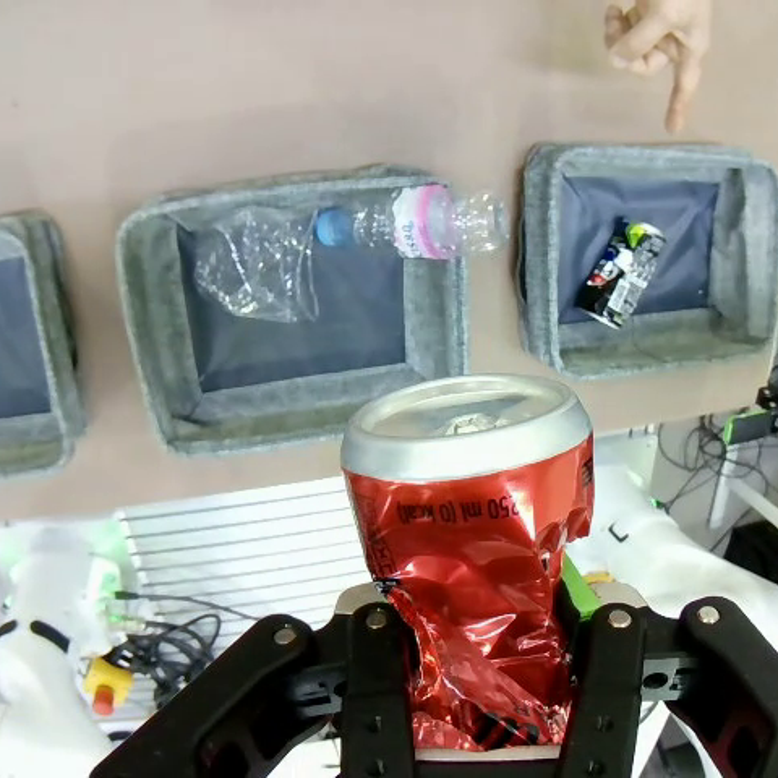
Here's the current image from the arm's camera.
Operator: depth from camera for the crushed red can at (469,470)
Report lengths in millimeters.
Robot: approx. 103 millimeters
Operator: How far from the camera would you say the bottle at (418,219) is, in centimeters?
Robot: approx. 43.7 centimeters
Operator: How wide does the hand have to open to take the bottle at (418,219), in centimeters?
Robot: approx. 5.4 centimeters
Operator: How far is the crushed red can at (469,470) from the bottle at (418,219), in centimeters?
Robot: approx. 36.6 centimeters
